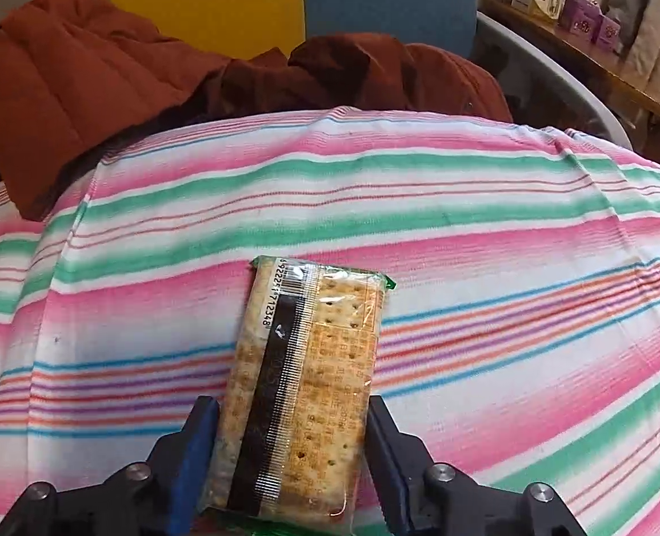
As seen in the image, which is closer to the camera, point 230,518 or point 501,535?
point 501,535

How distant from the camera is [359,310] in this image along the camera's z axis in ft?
0.422

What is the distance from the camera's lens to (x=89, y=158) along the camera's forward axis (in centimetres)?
18.9

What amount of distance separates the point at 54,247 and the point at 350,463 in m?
0.187

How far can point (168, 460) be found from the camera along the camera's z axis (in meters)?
0.072

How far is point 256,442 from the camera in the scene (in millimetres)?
100

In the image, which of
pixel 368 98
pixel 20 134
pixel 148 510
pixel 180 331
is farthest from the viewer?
pixel 368 98

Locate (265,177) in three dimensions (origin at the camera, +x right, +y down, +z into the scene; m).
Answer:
(-0.034, -0.050, 0.185)

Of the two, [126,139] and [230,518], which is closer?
[230,518]

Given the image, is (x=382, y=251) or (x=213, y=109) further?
(x=213, y=109)

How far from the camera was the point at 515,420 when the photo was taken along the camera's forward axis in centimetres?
12.1

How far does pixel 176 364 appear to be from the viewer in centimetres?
12.3

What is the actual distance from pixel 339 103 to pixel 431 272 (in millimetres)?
180

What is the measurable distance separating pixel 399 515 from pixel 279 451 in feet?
0.154

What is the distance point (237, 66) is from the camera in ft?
0.907

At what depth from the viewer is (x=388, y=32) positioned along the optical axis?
23.28 inches

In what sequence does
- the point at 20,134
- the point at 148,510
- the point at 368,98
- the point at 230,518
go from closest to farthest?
the point at 148,510, the point at 230,518, the point at 20,134, the point at 368,98

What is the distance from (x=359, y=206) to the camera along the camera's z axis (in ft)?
0.582

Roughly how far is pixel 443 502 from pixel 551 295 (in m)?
0.135

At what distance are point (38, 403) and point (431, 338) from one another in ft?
0.565

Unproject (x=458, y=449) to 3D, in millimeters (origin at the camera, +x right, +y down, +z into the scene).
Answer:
(51, 66, 114)

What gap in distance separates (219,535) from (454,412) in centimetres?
9.8

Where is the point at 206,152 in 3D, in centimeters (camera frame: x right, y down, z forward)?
(-7.4, -7.3, 20.0)
